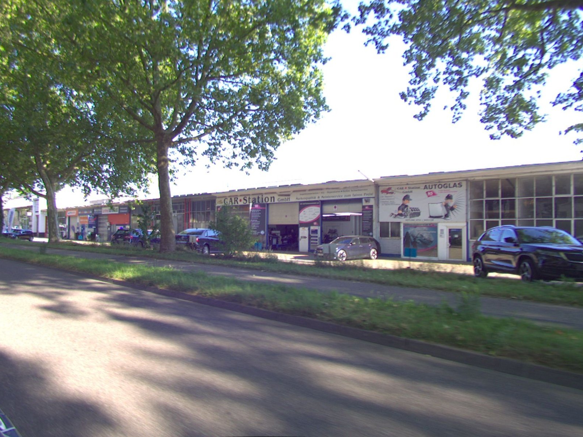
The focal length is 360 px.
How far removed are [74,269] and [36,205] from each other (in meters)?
70.9

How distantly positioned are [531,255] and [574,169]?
44.1 ft

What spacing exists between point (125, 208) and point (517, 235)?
152 ft

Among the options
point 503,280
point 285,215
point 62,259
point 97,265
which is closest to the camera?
point 503,280

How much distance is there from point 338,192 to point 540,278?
1967 cm

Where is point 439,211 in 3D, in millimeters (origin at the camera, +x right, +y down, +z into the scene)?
(9188, -456, 23362)

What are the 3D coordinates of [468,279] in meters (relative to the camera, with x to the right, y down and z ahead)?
(3.77, 1.27, 8.05)

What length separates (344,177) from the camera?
2660 cm

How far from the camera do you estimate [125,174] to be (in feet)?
68.2

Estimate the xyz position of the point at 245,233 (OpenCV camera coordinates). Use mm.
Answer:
(-1890, 610, 14823)

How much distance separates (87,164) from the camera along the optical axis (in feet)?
104

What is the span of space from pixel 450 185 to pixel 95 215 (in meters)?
49.1

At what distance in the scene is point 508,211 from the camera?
23.9m

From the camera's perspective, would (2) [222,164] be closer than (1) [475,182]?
Yes

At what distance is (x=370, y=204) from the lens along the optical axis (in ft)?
85.8

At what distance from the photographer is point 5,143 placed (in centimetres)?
2532

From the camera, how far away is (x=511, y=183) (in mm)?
24147

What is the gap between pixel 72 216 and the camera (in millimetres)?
58527

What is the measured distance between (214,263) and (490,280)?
24.7 feet

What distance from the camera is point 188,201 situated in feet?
126

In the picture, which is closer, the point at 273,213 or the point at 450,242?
the point at 450,242

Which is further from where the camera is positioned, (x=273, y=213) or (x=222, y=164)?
(x=273, y=213)

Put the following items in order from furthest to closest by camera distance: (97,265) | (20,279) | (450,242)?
(450,242) > (97,265) > (20,279)
